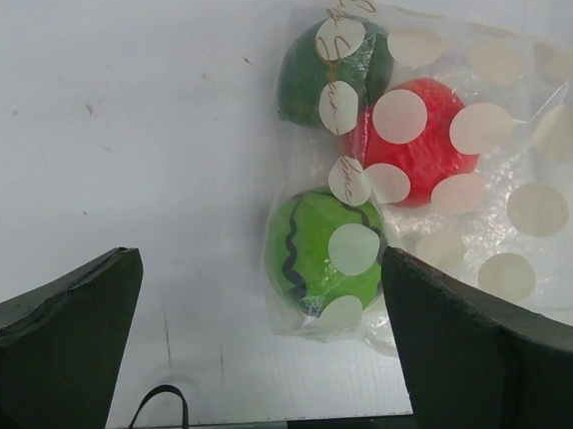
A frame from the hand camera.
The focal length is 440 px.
<question>How far left or right should I steer the arm to line up with the zip-top bag at x=568, y=151 in mm?</question>
<answer>170 millimetres right.</answer>
